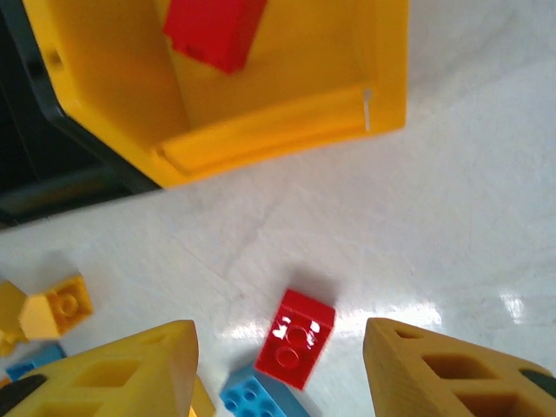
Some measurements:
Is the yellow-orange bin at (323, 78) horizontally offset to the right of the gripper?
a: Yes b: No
a
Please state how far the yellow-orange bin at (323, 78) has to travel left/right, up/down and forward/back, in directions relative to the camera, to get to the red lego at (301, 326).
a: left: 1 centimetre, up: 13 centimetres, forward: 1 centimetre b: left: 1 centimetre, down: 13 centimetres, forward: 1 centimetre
b
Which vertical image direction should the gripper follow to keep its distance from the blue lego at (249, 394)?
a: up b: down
a
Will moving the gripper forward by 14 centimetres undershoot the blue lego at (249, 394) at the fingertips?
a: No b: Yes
a
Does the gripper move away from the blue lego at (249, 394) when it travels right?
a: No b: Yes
b
